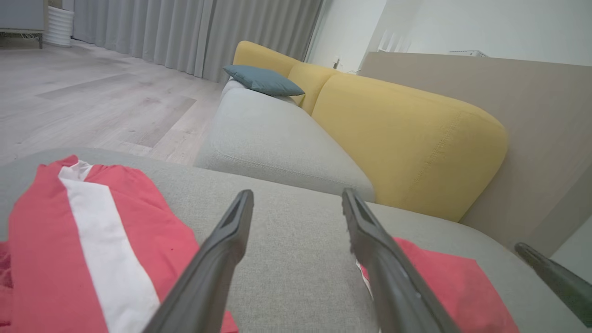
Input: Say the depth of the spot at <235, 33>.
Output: 316.2 cm.
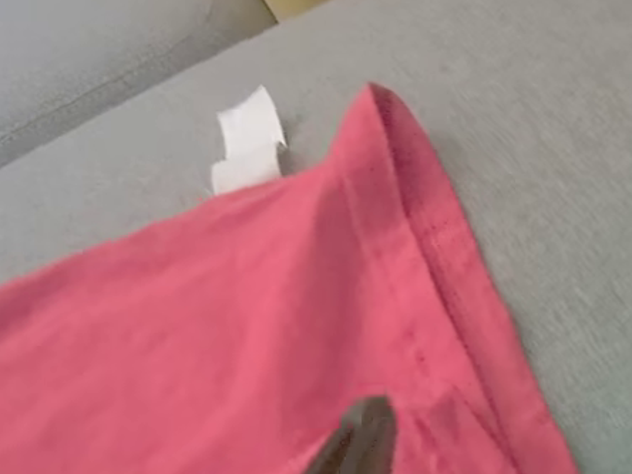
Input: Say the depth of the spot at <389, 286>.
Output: 20.7 cm.
